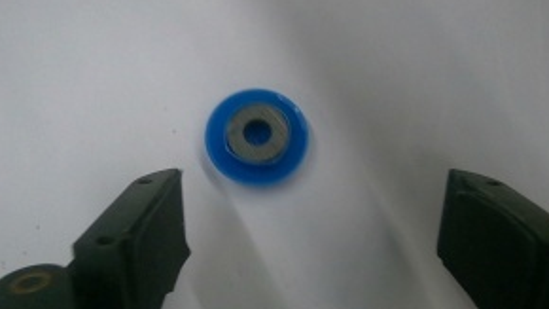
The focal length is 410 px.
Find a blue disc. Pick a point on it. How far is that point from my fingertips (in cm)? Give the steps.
Where the fingertips would meet: at (311, 209), depth ≈ 11.2 cm
Blue disc: at (267, 171), depth ≈ 11.8 cm
Ahead = object depth - fingertip depth = 11.8 - 11.2 = 0.6 cm
Right of the fingertips ≈ -1.2 cm
Down from the fingertips ≈ -1.1 cm
Straight-line distance = sqrt(ahead^2 + right^2 + down^2) = sqrt(0.6^2 + (-1.2)^2 + (-1.1)^2) = 1.7 cm
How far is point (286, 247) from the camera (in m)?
0.117
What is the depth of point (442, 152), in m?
0.126
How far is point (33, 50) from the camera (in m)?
0.129
